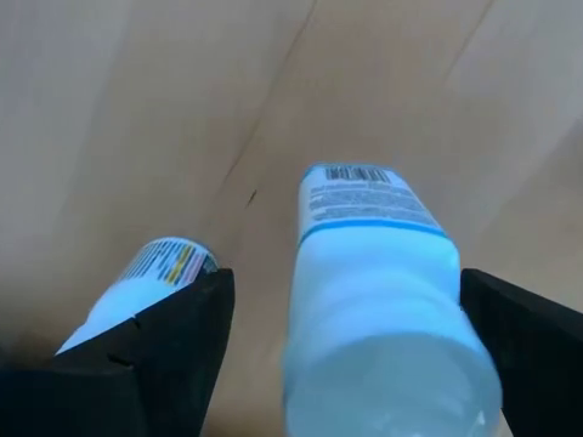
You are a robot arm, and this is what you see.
(1) In the end effector frame, what up/down move lines me up with the blue-banded label located at (355, 194)? Tell me briefly.
Solution: Shift 29 mm up to line up.
(2) distance from fingertips to the white bottle located at (390, 374)? Tell me briefly.
Solution: 48 mm, roughly.
(3) What is the distance between the camera and the blue-banded label located at (355, 194)? Tell me briefly.
Solution: Roughly 97 mm from the viewpoint.
